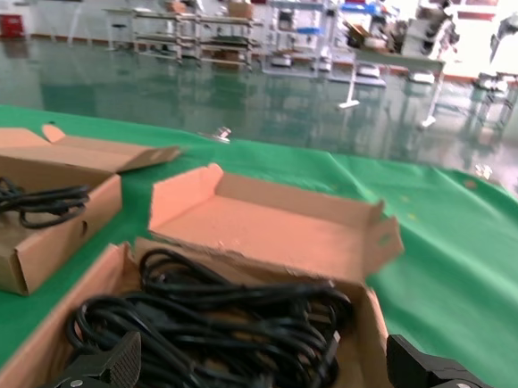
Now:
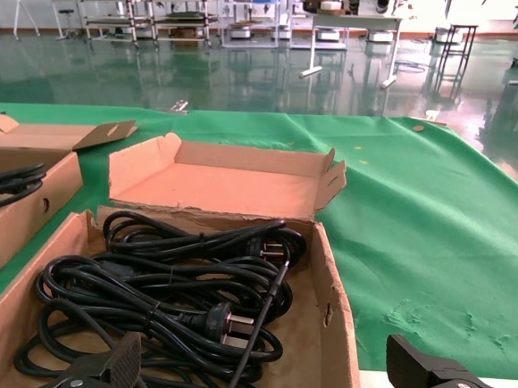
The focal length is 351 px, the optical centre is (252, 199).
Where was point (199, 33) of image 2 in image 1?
[241, 57]
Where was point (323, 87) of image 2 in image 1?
[358, 122]
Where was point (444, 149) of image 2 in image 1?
[498, 211]
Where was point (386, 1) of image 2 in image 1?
[431, 43]
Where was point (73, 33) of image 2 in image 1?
[122, 46]
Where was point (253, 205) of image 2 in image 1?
[295, 254]
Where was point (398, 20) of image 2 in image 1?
[442, 64]
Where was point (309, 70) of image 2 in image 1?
[346, 103]
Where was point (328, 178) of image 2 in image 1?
[377, 234]
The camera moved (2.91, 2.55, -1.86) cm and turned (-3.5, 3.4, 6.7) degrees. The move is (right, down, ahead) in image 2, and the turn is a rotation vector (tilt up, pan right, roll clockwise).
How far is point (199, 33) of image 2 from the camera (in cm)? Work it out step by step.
Same point in image 1: (241, 57)
Lens distortion: small
Corrected for the turn = (241, 57) rotated by (3.5, -3.4, -6.7) degrees = (201, 34)
Disparity in x = 201 − 199 = 2 px, too small to triangulate
Estimated depth ≈ 431.8 cm
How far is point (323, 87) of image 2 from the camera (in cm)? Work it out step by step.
Same point in image 1: (358, 122)
Lens distortion: small
Corrected for the turn = (358, 122) rotated by (3.5, -3.4, -6.7) degrees = (326, 90)
Disparity in x = 326 − 323 = 3 px, too small to triangulate
Estimated depth ≈ 298.5 cm
